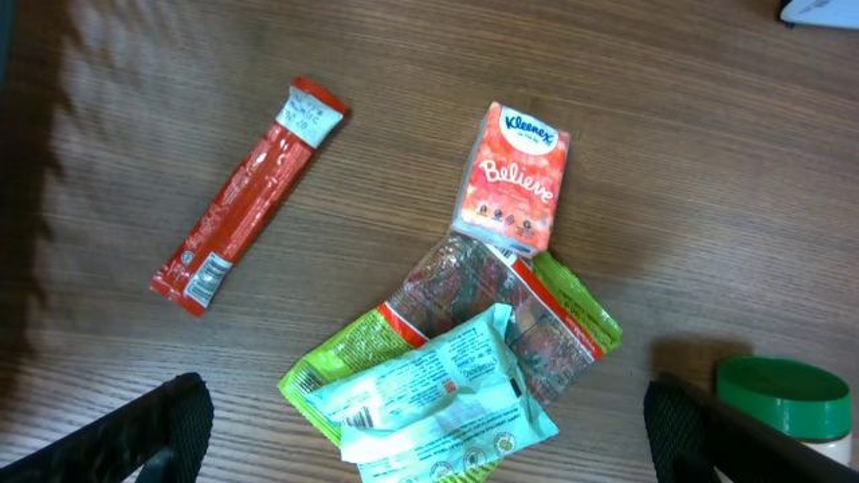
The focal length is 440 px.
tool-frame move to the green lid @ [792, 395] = right 0.213 m, down 0.120 m, forward 0.118 m
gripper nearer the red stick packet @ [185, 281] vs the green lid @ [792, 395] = the red stick packet
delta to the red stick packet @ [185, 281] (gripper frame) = left 0.142 m, down 0.058 m, forward 0.145 m
